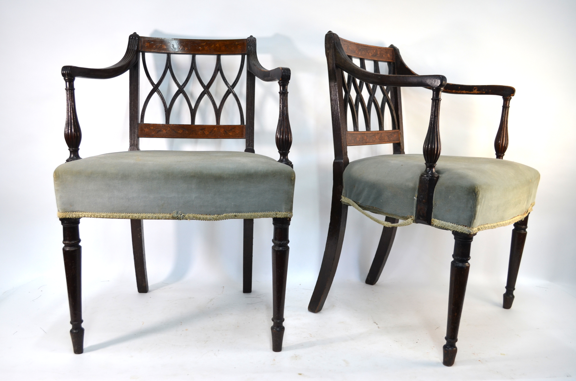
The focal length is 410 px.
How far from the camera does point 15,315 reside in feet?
4.75

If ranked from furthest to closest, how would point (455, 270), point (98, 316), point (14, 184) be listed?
point (14, 184) > point (98, 316) > point (455, 270)

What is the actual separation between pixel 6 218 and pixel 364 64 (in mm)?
1659

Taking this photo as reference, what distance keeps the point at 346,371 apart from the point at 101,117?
1.42m

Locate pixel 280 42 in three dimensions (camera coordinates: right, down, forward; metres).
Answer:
(-0.03, -0.64, 1.79)

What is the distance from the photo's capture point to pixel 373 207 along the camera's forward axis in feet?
4.05

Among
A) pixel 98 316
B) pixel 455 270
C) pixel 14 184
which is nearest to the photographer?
pixel 455 270

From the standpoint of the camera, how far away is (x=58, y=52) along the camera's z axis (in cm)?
173

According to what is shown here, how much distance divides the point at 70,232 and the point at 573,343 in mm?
1583

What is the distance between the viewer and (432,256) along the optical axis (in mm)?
1958

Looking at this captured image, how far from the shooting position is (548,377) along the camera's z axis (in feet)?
3.76

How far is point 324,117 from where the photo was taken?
186cm

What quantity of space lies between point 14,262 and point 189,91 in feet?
3.54

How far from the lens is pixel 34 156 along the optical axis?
1783 mm

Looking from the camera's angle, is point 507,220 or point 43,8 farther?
point 43,8

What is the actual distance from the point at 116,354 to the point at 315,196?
104 centimetres

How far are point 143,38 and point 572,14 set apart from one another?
1.84m

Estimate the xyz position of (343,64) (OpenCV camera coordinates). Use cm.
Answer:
(18, -41, 136)

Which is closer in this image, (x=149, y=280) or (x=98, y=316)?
(x=98, y=316)

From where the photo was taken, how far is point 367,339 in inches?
53.2

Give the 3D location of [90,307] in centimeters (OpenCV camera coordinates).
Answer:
(-74, 44, 154)

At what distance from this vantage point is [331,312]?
1.55m

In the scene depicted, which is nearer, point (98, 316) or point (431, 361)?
point (431, 361)
